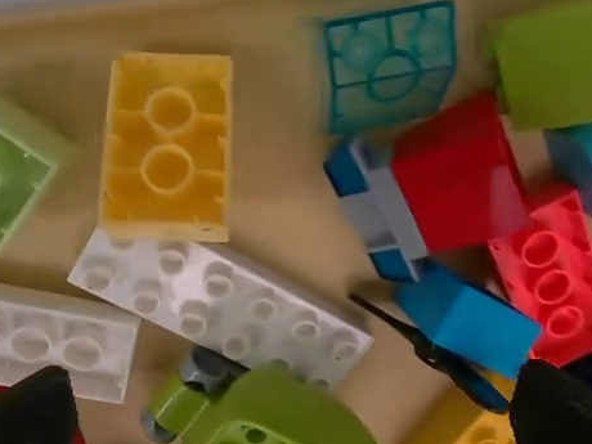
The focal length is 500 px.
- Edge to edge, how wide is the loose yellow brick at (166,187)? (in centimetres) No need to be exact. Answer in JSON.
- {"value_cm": 3}
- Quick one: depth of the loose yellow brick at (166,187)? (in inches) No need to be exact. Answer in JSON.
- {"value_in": 5}
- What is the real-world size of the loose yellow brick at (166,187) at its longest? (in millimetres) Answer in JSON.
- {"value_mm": 50}
